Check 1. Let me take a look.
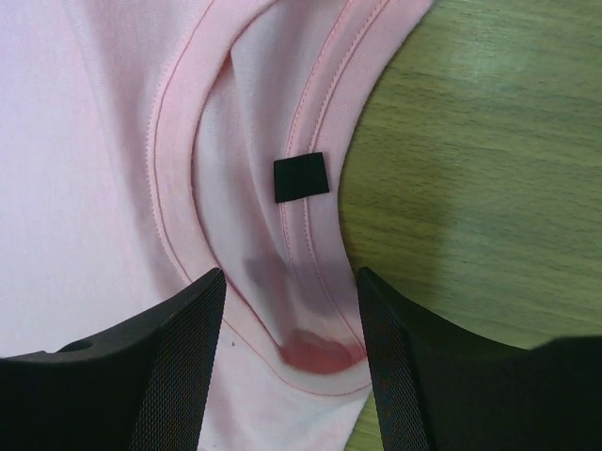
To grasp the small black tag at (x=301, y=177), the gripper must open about 0.8 in.
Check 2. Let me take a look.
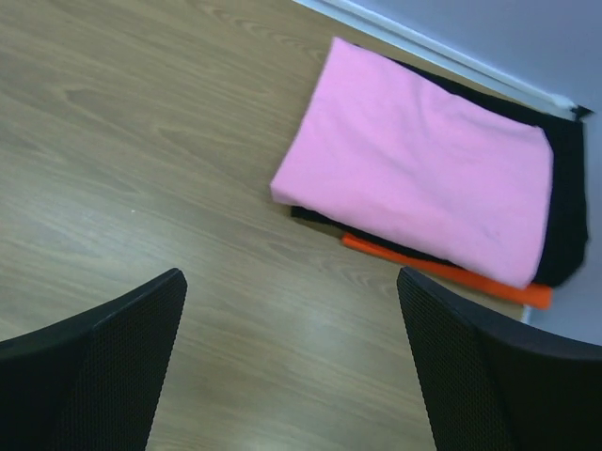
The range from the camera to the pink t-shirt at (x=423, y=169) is 14.0 in.
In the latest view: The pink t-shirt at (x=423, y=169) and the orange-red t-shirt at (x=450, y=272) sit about 4.6 in from each other.
